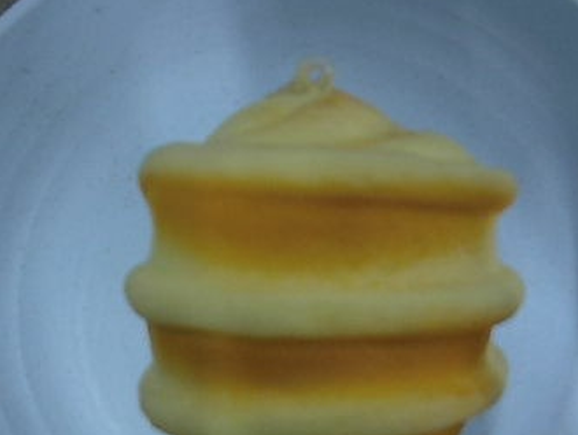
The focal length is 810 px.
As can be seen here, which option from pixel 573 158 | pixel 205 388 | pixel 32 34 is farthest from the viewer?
pixel 573 158

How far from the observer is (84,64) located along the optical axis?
18.9 cm

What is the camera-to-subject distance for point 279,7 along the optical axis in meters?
0.193

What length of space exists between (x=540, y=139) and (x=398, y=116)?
0.114 feet

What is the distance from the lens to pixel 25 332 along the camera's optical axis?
0.678 feet

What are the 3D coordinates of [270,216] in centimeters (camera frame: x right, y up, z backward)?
(-0.3, 0.0, -11.7)

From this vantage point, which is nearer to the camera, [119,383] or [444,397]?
[444,397]

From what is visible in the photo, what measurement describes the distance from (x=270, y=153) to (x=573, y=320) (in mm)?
128

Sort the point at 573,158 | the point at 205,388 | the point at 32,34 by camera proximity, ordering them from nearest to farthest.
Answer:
the point at 205,388 → the point at 32,34 → the point at 573,158

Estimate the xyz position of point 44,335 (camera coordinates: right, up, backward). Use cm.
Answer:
(-6.3, -3.1, -20.8)

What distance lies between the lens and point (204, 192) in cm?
11.8

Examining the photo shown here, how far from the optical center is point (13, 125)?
0.619 feet

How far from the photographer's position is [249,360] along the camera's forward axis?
0.118m

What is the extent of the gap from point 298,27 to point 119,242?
2.74 inches

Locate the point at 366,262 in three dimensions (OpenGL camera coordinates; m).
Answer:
(0.011, -0.007, -0.119)

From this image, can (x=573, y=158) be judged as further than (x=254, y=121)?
Yes

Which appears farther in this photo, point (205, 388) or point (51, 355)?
point (51, 355)

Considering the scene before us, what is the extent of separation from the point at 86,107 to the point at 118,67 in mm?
13

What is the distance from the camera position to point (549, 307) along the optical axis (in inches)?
8.39

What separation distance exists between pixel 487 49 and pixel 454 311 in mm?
94

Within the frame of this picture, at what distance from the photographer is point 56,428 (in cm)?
21.2

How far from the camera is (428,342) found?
0.121 meters

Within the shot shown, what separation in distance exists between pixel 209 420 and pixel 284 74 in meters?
0.105
